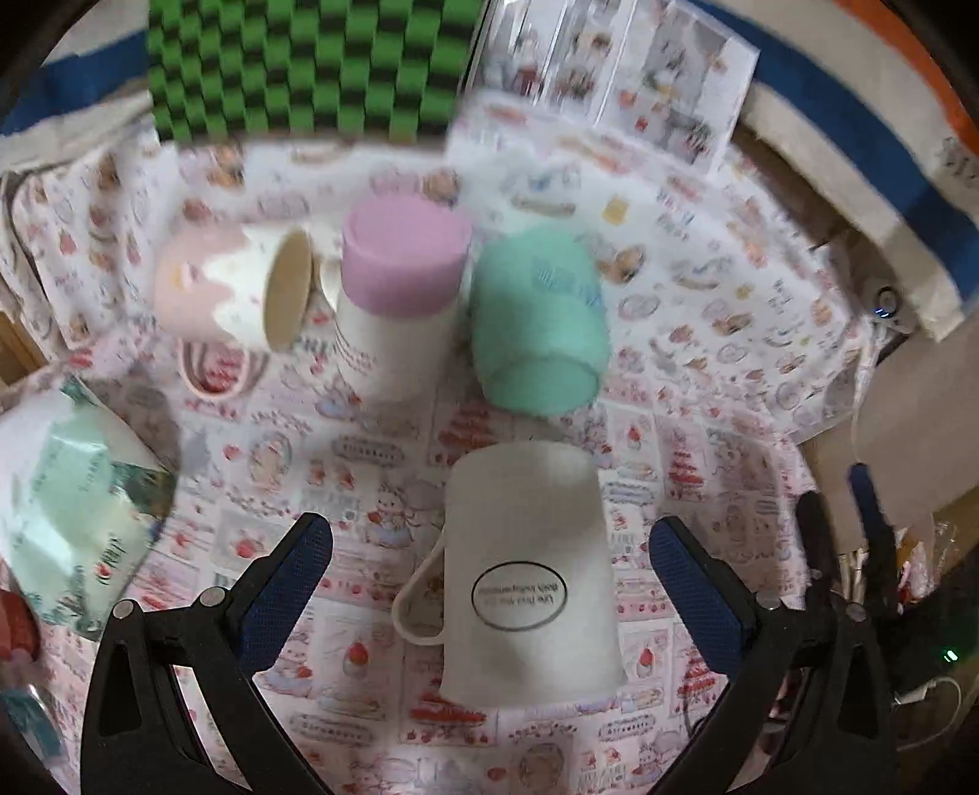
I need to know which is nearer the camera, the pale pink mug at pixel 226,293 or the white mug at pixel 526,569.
white mug
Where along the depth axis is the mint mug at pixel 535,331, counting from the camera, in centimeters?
19.4
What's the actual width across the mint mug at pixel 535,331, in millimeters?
83
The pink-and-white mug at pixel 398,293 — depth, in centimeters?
16.9
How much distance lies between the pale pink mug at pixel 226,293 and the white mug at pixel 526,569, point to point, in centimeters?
20.5
